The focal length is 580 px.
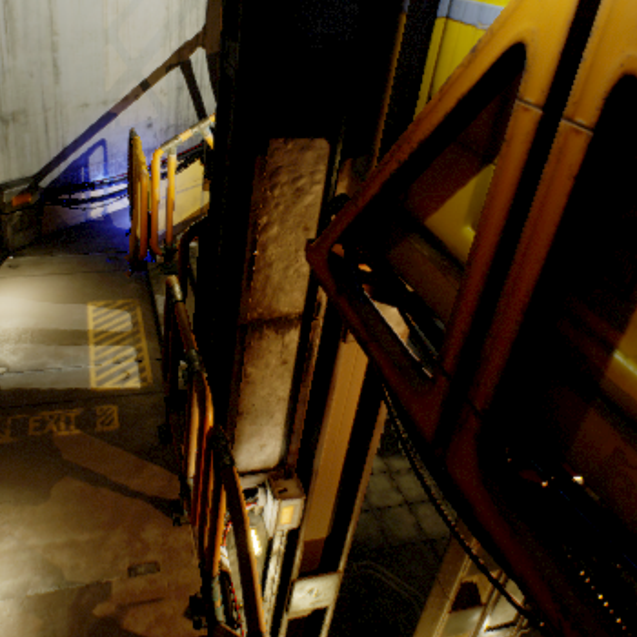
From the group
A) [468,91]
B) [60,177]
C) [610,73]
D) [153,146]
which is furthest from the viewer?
[153,146]

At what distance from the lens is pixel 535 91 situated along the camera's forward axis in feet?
4.65

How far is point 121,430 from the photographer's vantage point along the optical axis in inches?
185

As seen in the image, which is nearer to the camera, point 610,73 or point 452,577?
point 610,73

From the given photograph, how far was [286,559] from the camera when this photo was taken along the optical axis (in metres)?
5.38

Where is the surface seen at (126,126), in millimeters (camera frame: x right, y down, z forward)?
(-2530, -2528, 7094)

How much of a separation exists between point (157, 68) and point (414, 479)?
375 inches

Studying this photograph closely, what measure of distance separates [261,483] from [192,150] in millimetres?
5466

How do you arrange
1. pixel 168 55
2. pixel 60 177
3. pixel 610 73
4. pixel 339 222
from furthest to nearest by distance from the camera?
pixel 168 55, pixel 60 177, pixel 339 222, pixel 610 73

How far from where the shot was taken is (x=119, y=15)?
6188 mm

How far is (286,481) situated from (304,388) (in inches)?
34.5

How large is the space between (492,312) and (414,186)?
680 mm

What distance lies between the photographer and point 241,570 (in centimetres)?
271

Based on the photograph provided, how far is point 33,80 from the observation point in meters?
5.69

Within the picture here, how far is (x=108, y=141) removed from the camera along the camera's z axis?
696 cm

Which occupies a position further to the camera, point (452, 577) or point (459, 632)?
point (459, 632)

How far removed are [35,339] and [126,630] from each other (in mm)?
2799

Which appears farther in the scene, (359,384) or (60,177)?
(60,177)

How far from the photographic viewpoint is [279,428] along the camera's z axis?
433 cm

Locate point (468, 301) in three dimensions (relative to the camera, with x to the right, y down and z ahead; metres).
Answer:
(0.41, -0.07, 1.77)

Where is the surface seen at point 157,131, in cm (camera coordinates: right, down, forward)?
(-225, -261, 760)

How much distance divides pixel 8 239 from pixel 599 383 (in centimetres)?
636

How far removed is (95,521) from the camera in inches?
160
